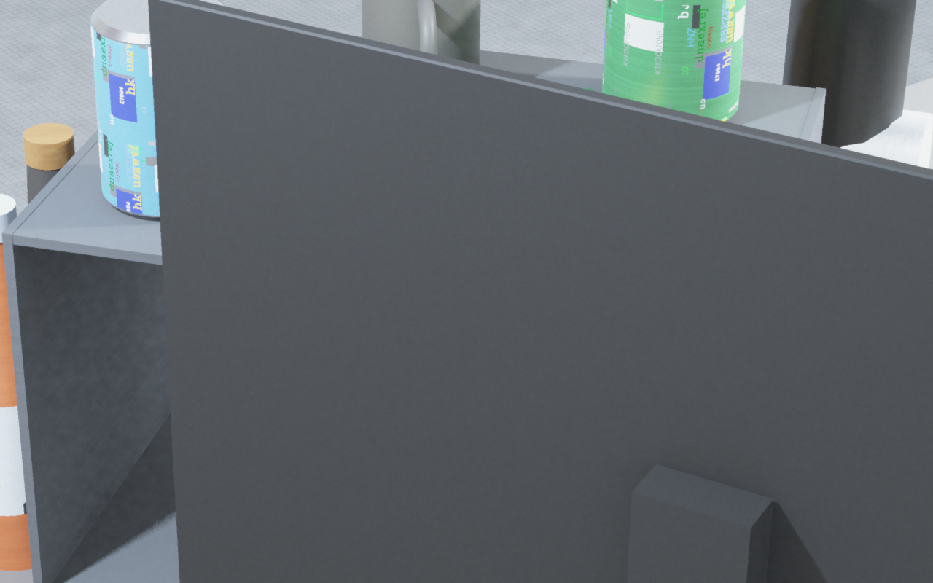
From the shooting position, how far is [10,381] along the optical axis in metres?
1.41

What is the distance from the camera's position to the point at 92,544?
148.5cm

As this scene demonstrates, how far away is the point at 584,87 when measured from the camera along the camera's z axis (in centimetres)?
150.1

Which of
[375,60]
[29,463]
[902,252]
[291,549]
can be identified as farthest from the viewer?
[29,463]

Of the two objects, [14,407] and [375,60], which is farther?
[14,407]

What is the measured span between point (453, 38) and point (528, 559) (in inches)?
16.58

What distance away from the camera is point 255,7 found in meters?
4.25

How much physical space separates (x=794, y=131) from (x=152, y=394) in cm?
44.7

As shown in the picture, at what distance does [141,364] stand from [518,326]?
20.84 inches

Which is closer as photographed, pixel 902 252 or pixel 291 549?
pixel 902 252

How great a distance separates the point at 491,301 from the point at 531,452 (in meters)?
0.07

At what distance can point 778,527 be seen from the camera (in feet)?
3.45

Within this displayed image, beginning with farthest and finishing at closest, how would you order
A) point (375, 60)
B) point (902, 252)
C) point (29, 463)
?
point (29, 463) → point (375, 60) → point (902, 252)

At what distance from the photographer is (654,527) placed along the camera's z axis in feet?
3.45

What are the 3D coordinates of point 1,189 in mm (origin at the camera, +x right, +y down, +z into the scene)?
(-689, -151, 3626)

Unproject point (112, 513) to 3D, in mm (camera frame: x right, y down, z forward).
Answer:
(-219, 137, 1514)

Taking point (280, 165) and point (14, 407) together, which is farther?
point (14, 407)

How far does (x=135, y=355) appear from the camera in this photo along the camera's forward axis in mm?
1537

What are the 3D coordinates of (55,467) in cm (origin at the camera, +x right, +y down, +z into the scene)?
(-24.0, 10.3, 143.0)

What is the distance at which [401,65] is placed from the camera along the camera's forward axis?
1.04 metres

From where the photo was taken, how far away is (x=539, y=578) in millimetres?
1131

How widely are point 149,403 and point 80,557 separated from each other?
0.14 m

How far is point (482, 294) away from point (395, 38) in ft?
1.32
